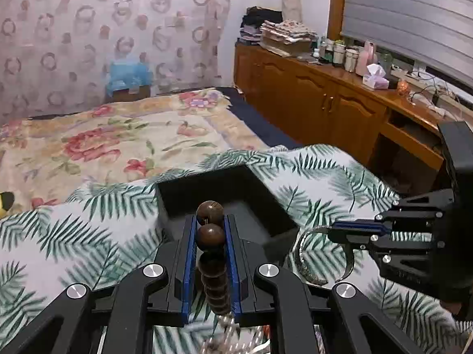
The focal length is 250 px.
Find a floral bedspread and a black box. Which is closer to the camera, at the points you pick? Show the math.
Floral bedspread: pixel (35, 159), depth ≈ 89.6 cm
Black box: pixel (262, 220), depth ≈ 31.8 cm
Depths: 31.8 < 89.6
Answer: black box
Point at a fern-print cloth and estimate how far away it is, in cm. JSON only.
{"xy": [89, 240], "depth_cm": 28.6}
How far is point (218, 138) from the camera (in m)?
1.088
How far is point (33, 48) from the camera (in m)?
1.419
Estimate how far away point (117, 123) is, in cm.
118.1
